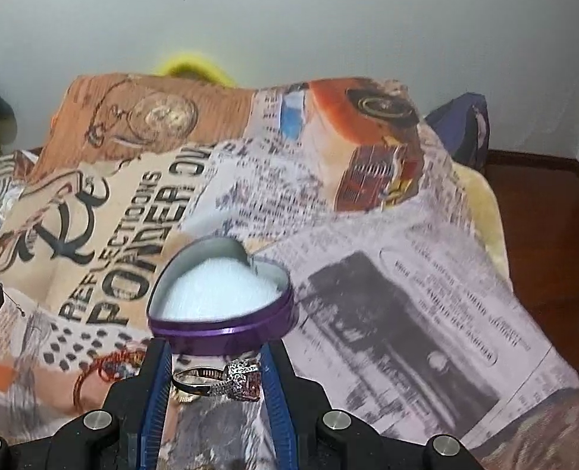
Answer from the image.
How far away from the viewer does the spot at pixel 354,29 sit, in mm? 1288 mm
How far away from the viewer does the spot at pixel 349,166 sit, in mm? 458 mm
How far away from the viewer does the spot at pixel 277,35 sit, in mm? 1297 mm
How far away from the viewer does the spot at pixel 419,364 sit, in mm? 217 mm
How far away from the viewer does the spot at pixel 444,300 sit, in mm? 263 mm
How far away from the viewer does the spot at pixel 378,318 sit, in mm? 253 mm
